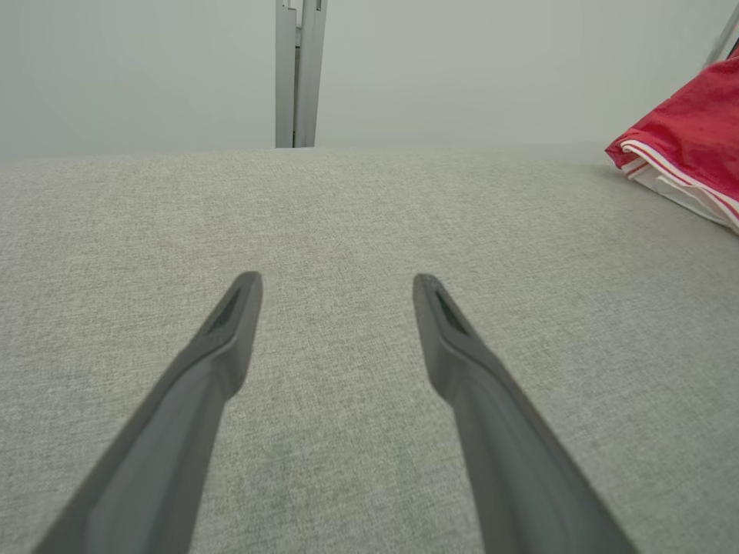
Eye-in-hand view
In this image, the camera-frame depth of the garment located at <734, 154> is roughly 15 in.
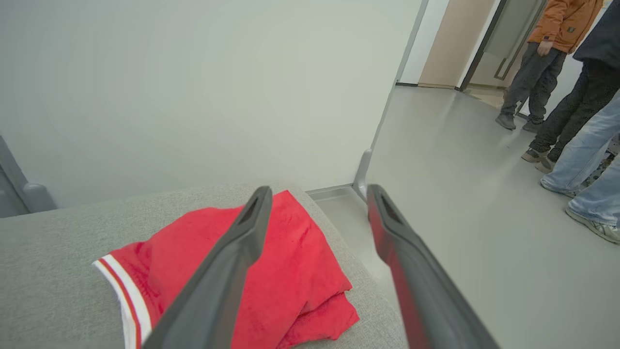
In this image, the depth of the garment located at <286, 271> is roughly 10 in.
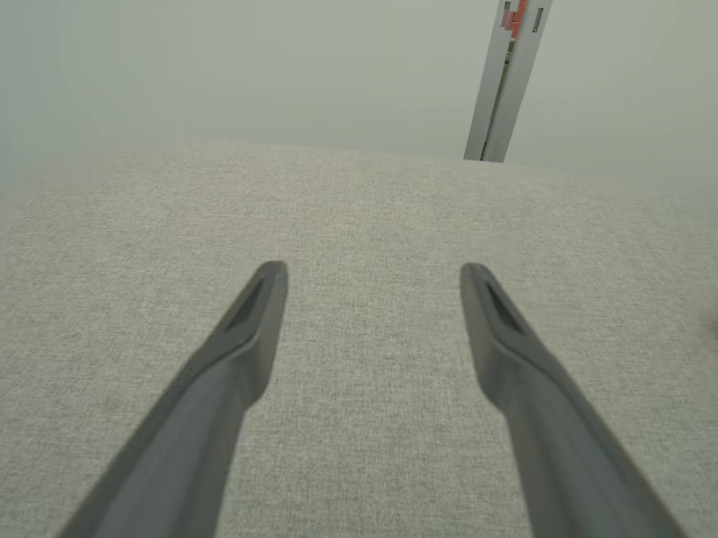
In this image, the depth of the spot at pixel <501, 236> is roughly 13 in.
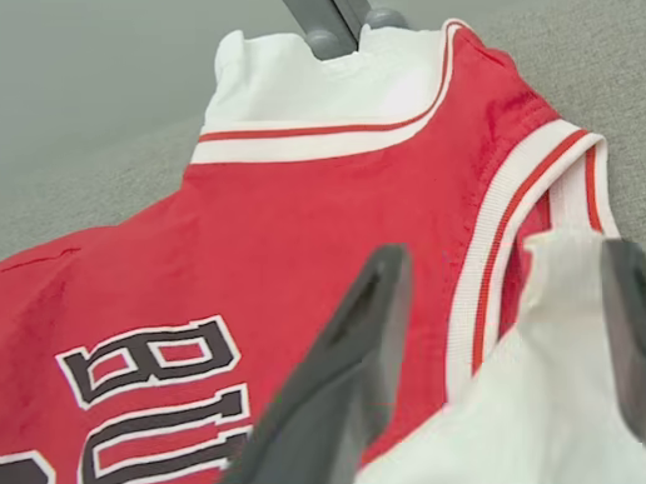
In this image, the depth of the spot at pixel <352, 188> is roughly 10 in.
